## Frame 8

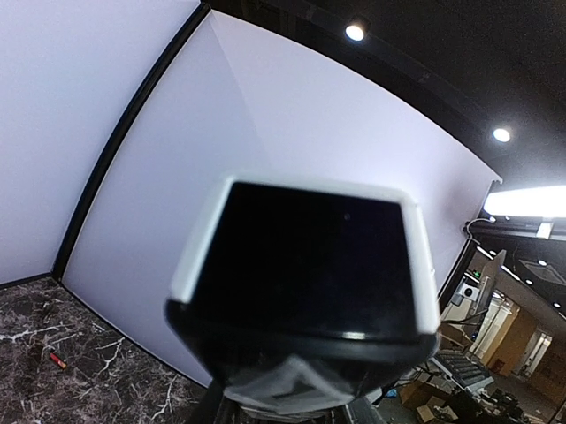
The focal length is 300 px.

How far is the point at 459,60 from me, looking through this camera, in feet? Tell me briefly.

About 6.7 feet.

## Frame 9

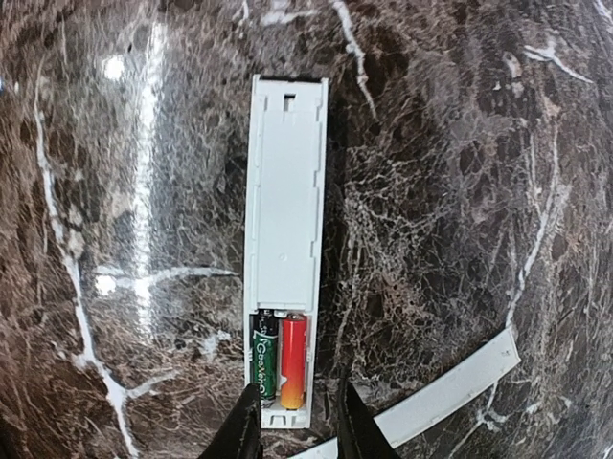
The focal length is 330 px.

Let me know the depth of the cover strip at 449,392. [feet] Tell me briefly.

0.5 feet or so.

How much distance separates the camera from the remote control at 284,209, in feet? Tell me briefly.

The depth is 0.4 feet.

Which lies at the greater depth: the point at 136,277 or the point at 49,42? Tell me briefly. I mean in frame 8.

I'd go with the point at 136,277.

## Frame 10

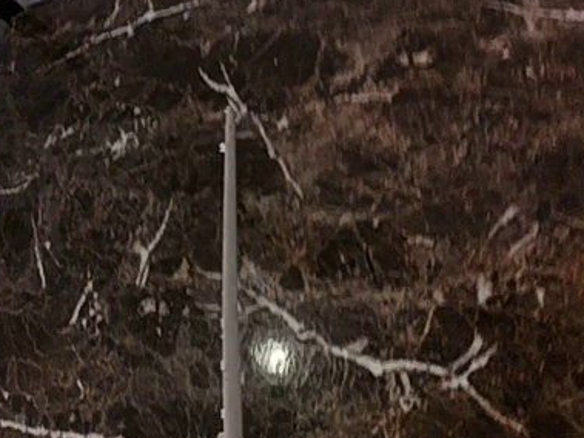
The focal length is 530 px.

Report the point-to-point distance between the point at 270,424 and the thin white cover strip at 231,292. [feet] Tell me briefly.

About 0.3 feet, straight-line.

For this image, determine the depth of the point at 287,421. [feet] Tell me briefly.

0.9 feet from the camera.

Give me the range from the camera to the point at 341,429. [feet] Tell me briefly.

About 0.9 feet from the camera.

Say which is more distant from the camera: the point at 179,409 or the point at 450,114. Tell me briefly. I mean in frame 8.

I'd go with the point at 450,114.

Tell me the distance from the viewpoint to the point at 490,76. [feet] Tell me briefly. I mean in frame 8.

I'd estimate 6.4 feet.

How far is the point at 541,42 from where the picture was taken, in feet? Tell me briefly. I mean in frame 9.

About 0.5 feet.

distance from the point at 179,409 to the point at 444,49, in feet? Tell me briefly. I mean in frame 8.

I'd say 9.5 feet.

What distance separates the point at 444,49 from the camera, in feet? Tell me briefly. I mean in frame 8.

I'd say 6.7 feet.

